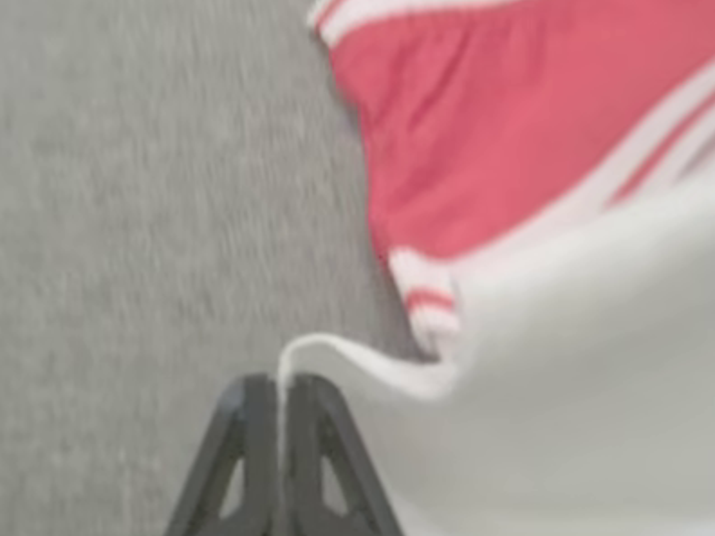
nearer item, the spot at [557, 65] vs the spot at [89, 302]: the spot at [89, 302]
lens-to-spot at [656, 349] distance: 0.11m
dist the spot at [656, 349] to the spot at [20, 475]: 0.09m
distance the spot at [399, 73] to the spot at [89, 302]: 0.07m
